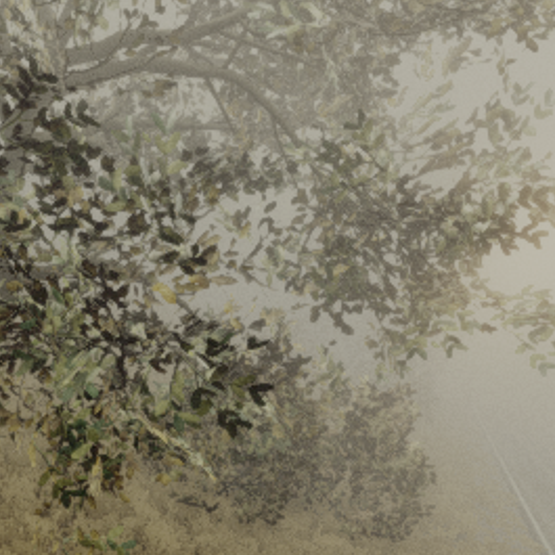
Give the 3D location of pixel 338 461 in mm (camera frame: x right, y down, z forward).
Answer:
(1437, 4511, 16209)

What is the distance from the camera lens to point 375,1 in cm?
911

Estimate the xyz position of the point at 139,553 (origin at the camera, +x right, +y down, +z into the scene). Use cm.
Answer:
(-229, 466, 1050)

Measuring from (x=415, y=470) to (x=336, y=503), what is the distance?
2.04 metres

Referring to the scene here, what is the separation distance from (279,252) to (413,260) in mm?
1781

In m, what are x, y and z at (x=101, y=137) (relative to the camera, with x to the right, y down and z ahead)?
(-3.97, -3.03, 15.26)

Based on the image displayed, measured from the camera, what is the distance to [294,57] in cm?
1129

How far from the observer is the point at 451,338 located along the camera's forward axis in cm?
860

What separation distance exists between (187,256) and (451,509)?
1749cm

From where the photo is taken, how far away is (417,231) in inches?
376

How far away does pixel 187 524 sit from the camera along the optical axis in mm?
12568

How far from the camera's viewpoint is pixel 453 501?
22874 millimetres

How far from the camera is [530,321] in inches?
333
